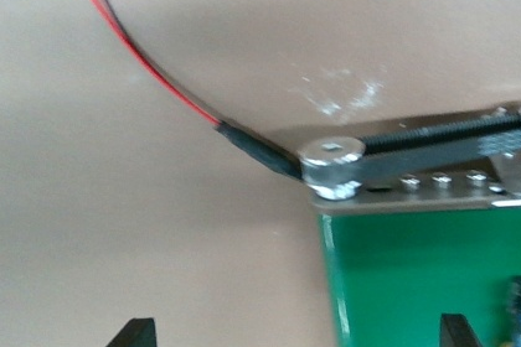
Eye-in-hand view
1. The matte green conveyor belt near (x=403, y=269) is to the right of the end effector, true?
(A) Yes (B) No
A
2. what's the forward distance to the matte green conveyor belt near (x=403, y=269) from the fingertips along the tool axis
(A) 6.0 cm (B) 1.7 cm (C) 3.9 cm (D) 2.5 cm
A
